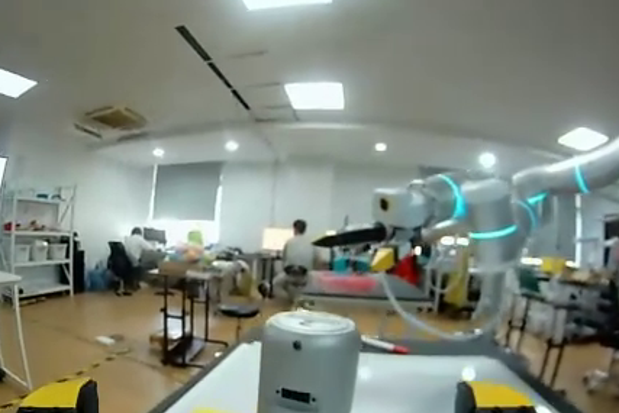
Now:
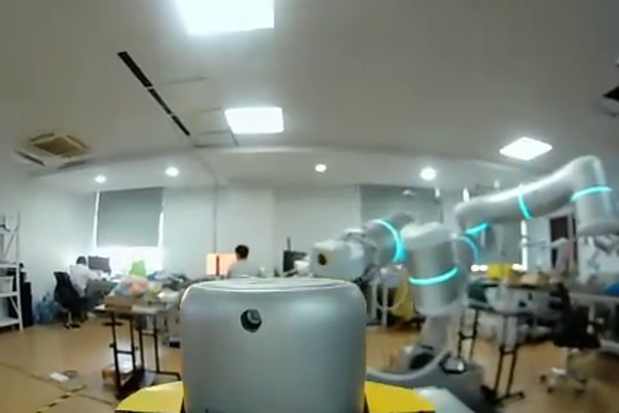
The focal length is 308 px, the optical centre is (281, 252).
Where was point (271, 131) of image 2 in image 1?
[332, 107]
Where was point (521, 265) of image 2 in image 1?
[574, 262]
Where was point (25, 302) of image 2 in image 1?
[77, 269]
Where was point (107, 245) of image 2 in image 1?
[164, 218]
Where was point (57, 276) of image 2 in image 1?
[111, 245]
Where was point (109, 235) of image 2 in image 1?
[166, 208]
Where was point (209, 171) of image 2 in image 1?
[269, 146]
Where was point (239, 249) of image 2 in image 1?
[297, 224]
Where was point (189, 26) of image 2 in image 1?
[247, 1]
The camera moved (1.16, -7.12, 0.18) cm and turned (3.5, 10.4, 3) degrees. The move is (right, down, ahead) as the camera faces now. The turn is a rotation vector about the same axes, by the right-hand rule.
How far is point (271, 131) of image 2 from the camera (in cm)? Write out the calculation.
In image 1: (332, 107)
Lens distortion: too large to triangulate
Estimated depth: about 343.7 cm
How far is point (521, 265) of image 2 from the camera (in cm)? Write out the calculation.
In image 1: (574, 262)
Lens distortion: too large to triangulate
Estimated depth: about 402.3 cm
